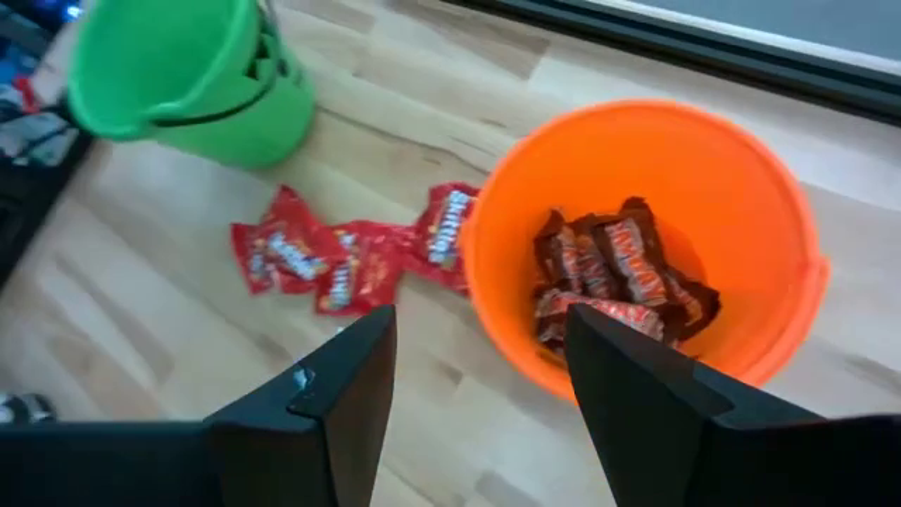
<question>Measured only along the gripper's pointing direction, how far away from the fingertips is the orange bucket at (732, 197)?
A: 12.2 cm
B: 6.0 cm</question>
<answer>A</answer>
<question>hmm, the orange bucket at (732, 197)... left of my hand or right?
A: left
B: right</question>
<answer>B</answer>
